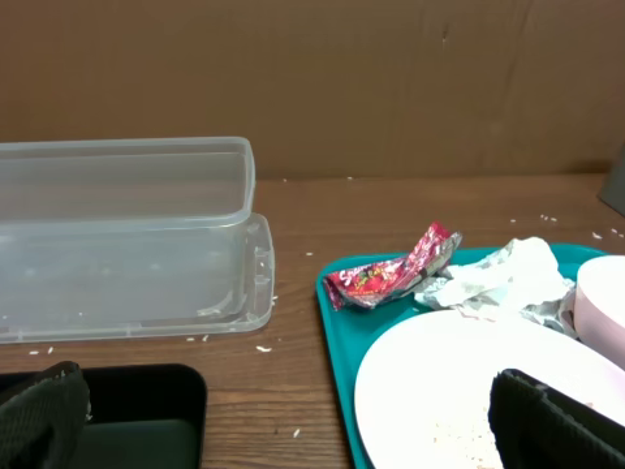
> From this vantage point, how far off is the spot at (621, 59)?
roughly 582 mm
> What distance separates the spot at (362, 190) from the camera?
roughly 584 mm
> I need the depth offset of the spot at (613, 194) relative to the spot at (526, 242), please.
roughly 180 mm
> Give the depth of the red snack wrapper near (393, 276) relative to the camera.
roughly 369 mm
